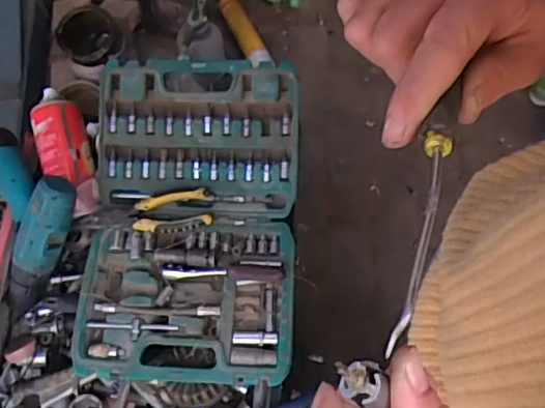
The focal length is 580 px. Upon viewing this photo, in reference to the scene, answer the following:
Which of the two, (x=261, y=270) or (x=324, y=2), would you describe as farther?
(x=324, y=2)

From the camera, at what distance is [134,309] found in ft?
2.191

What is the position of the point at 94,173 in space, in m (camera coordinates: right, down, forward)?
(-0.218, -0.038, 0.712)

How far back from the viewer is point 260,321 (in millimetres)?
664

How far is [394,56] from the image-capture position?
0.244m

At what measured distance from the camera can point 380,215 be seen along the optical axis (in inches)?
58.62

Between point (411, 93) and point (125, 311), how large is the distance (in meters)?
0.527

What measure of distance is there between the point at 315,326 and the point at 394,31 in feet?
3.688

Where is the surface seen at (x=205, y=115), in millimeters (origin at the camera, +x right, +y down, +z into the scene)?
(-80, -107, 697)

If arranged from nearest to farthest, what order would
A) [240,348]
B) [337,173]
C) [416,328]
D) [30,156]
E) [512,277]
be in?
[512,277] → [416,328] → [240,348] → [30,156] → [337,173]

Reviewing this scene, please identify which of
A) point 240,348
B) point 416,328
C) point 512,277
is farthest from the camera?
point 240,348

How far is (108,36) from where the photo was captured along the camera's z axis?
55.59 inches

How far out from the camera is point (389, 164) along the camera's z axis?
156.9cm

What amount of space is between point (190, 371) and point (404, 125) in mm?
487

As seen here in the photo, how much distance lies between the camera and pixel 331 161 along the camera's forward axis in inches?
62.15

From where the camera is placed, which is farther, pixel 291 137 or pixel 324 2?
pixel 324 2

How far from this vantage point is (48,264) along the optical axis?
0.676 m

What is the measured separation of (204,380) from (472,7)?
513mm

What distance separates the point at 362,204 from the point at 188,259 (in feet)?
2.957

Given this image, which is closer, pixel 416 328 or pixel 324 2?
pixel 416 328

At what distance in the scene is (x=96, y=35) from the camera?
4.572 ft

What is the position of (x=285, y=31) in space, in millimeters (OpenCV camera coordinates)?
(37, -492, 1653)

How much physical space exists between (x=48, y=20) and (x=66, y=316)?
1.009 meters
